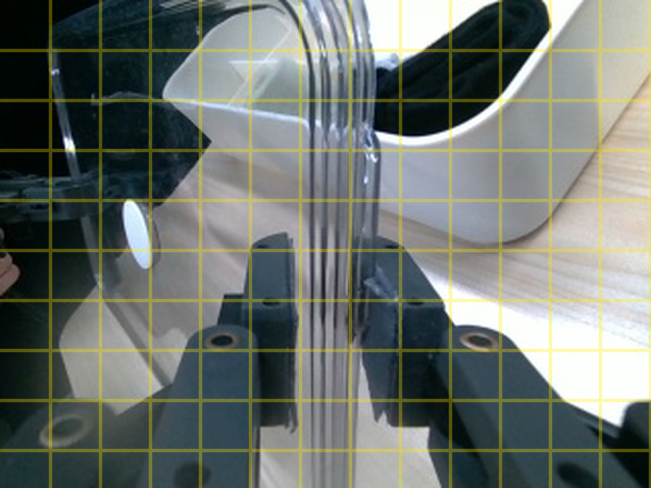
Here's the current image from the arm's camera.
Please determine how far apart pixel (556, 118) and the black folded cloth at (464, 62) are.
About 3.9 cm

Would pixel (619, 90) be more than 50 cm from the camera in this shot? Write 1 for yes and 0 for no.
0

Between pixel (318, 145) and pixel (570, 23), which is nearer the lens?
Pixel (318, 145)

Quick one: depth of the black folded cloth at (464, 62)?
About 15.2 cm

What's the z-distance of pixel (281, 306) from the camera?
About 7.6 cm

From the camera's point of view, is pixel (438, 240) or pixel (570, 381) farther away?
Pixel (438, 240)

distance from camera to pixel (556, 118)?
About 16.0 cm

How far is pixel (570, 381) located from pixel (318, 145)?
About 13.0 cm

